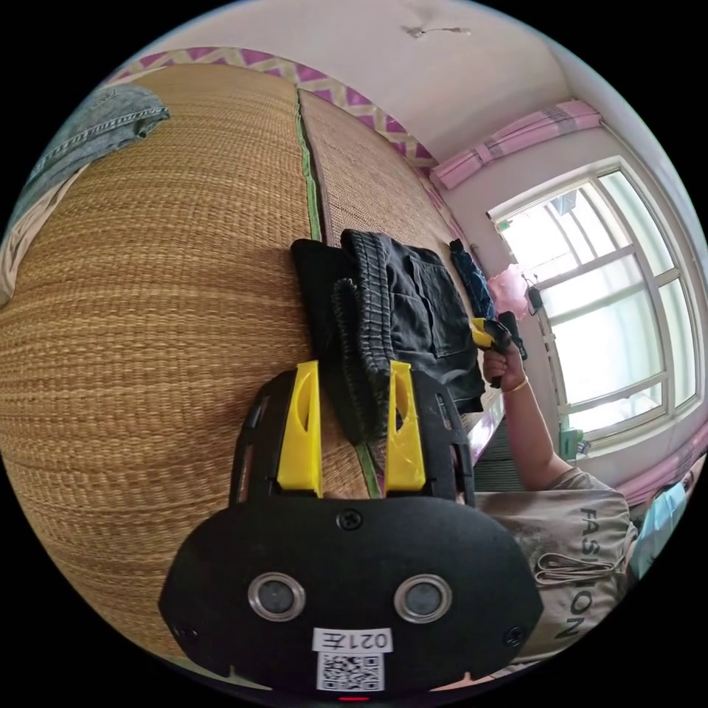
camera distance: pixel <243, 313> less than the dark blue garment located at <471, 274>? Reply YES or NO.
YES.
pixel <425, 240> vs pixel <264, 321>, which is further away
pixel <425, 240>
Distance, the dark blue garment located at <471, 274> to pixel <376, 220>? Use cm. Leave out the unit.
74.1
